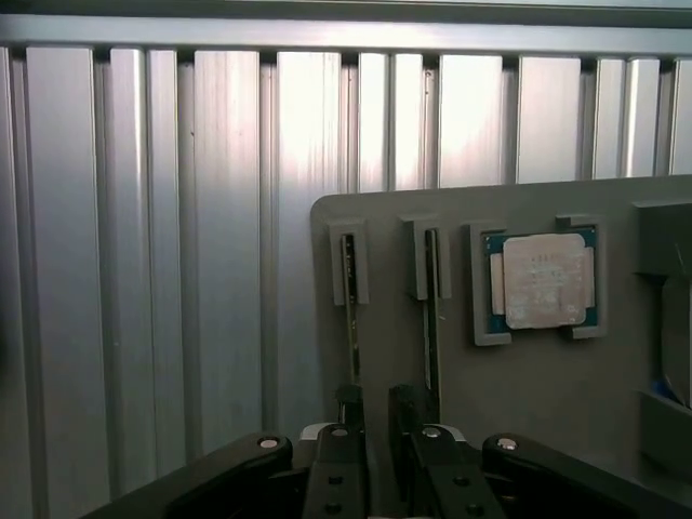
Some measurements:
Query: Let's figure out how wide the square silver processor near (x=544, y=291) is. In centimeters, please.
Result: approximately 4.8 centimeters
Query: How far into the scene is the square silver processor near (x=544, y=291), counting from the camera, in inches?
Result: approximately 7.7 inches
